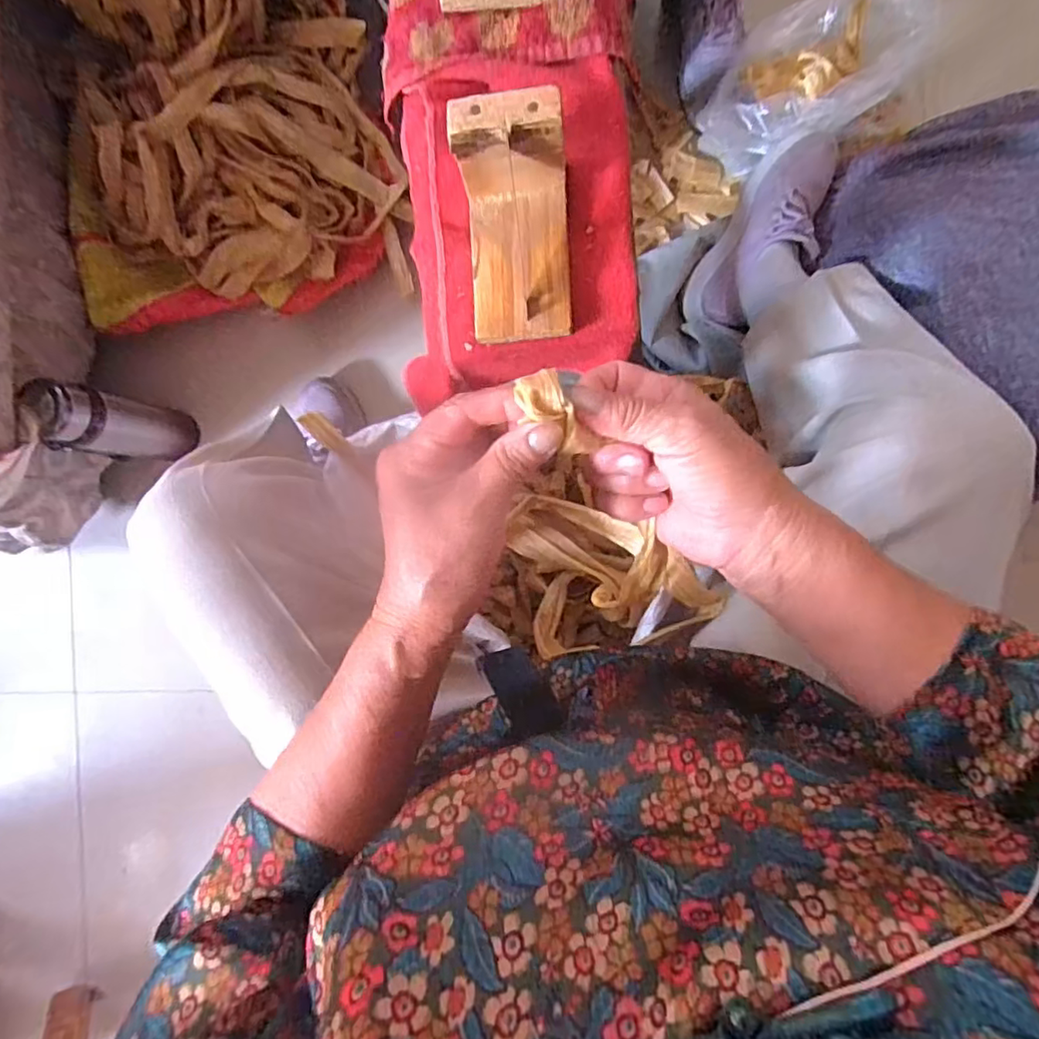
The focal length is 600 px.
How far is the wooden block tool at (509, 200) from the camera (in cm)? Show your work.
Edge pixels: (501, 91), (528, 340)
Real size across the view ≈ 14.3 cm
Size in pixels = √((528 - 501)² + (340 - 91)²) = 250 px
Distance = focal length · real size / size in pixels = 600 · 14.3 / 250 = 34.3 cm
